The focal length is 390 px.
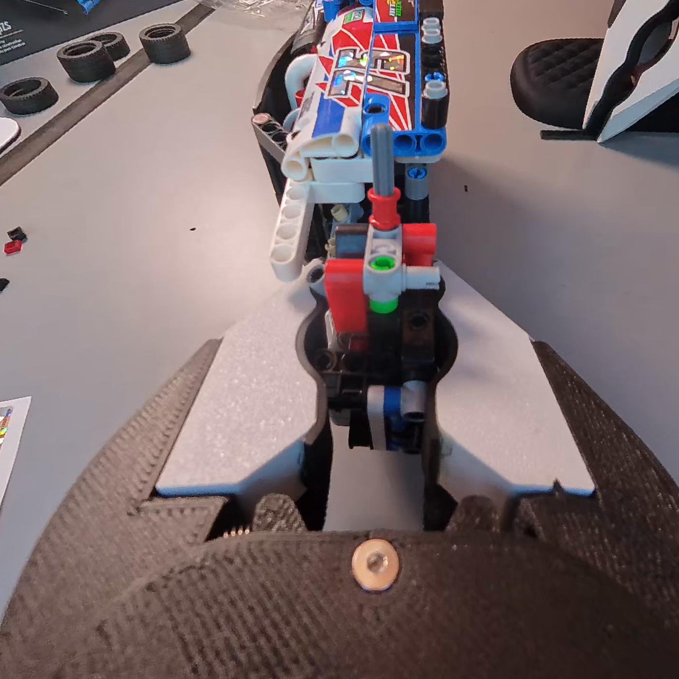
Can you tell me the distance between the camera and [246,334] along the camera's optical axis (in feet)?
0.325

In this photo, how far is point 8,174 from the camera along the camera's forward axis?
315 millimetres

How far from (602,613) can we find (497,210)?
236mm

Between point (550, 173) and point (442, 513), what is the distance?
0.765 feet

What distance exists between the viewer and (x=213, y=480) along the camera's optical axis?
6.9 cm

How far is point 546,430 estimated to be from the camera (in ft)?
0.233

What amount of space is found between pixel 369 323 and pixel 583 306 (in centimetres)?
16.0

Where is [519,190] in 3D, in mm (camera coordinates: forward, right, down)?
(244, 124, -103)

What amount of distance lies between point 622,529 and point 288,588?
0.159 feet

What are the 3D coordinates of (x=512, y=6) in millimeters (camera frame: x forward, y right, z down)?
(396, 205, -394)

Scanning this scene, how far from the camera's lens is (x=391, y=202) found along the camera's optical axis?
8.7 cm

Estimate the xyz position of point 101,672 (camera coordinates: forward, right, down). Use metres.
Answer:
(0.049, -0.025, 0.035)

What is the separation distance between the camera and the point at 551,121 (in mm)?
275

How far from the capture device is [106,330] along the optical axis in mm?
225

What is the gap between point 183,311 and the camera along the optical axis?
0.742ft

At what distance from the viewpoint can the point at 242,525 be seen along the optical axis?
0.236ft

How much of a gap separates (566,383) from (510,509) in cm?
3.1
